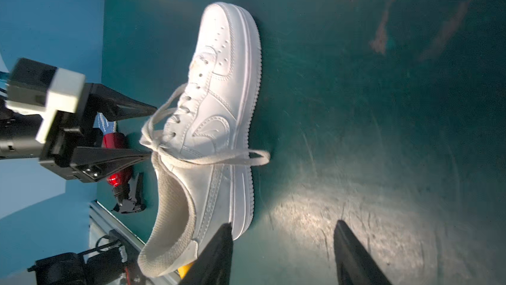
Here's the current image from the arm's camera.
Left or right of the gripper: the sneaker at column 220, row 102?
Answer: For the sneaker at column 220, row 102, it's left.
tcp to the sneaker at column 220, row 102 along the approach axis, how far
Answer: Looks like 5.4 in.
